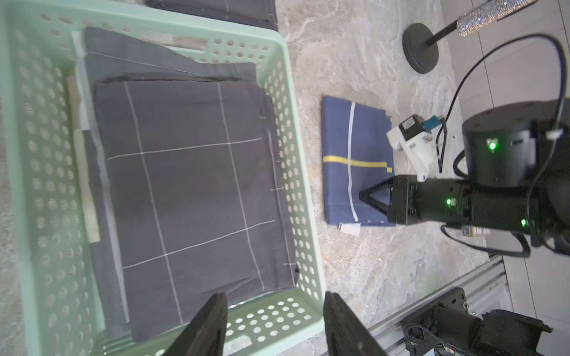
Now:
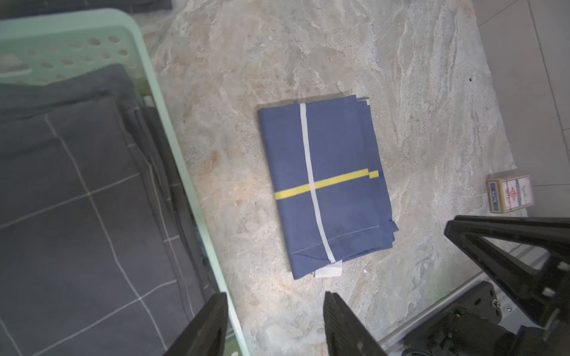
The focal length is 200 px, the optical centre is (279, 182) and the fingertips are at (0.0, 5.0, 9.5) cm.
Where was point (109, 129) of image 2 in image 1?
[253, 103]
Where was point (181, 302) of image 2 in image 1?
[279, 236]
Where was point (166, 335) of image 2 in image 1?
[259, 262]
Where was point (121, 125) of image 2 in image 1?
[261, 103]
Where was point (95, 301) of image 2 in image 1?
[219, 223]
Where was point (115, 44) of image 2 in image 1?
[262, 51]
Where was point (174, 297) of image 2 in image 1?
[271, 233]
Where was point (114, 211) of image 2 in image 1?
[244, 160]
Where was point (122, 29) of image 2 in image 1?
[275, 43]
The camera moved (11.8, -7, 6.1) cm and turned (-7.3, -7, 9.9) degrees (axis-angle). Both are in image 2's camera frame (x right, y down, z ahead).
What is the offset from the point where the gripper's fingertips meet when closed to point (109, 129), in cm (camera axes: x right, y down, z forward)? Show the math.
Match in image 1: (253, 103)
Lens distortion: small
Corrected for the turn = (253, 103) rotated by (7.3, 7, -9.9) degrees = (261, 77)
Disparity in x = 261 - 109 = 152 px
Pixels from centre = 261 - 279 = -18 px
Depth = (focal length * move right - pixels from centre * move ahead) / disparity = (200 * 11.8 - (-18) * 6.1) / 152 = (2360 - (-109.8)) / 152 = 2469.8 / 152 = 16.2 cm
Right of the camera: about -13.9 cm
Down from the camera: about -4.1 cm
From the fingertips = (right, down, depth) - fingertips = (-13.9, -4.1, 16.2) - (0.0, 5.0, 9.5) = (-13.9, -9.1, 6.7) cm
If I closed now, would that point be between the fingertips? no
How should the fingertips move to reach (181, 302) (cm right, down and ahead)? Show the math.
Match in image 1: (279, 236)
Lens distortion: small
Corrected for the turn = (279, 236) rotated by (7.3, 7, -9.9) degrees = (310, 207)
Disparity in x = 310 - 181 = 129 px
Pixels from centre = 310 - 279 = 31 px
Depth = (focal length * move right - pixels from centre * move ahead) / disparity = (200 * 11.8 - 31 * 6.1) / 129 = (2360 - 189.1) / 129 = 2170.9 / 129 = 16.8 cm
Right of the camera: about -8.3 cm
Down from the camera: about 9.5 cm
From the fingertips = (right, down, depth) - fingertips = (-8.3, 9.5, 16.8) - (0.0, 5.0, 9.5) = (-8.3, 4.5, 7.3) cm
If I closed now, would that point be between the fingertips? no
